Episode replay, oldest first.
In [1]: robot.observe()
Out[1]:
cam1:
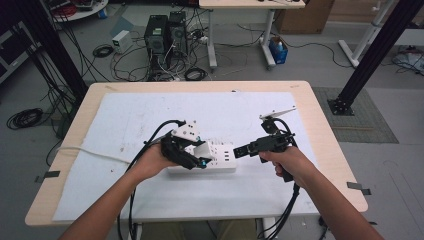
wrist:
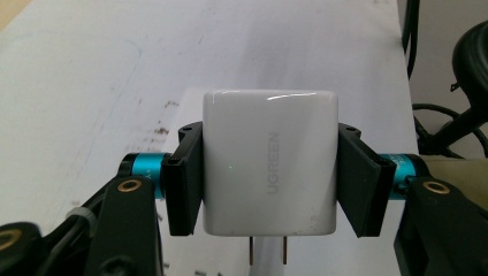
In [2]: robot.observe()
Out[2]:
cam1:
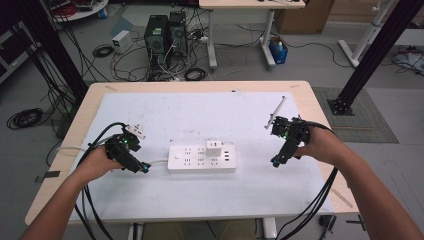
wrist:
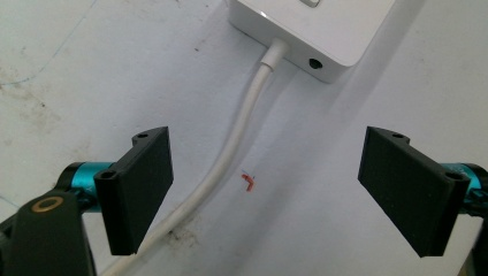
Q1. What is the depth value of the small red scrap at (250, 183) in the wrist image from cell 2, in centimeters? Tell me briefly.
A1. The depth is 16.0 cm.

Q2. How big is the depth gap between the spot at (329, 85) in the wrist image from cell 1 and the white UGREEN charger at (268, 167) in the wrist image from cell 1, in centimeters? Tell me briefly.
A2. The spot at (329, 85) in the wrist image from cell 1 is farther by 18.7 cm.

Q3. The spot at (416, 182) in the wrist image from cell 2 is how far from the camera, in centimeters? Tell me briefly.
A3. I'd say 7.3 cm.

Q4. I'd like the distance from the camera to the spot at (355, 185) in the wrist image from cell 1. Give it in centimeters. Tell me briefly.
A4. Roughly 7.2 cm.

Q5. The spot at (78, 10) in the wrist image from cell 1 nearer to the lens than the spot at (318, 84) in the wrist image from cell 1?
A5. No.

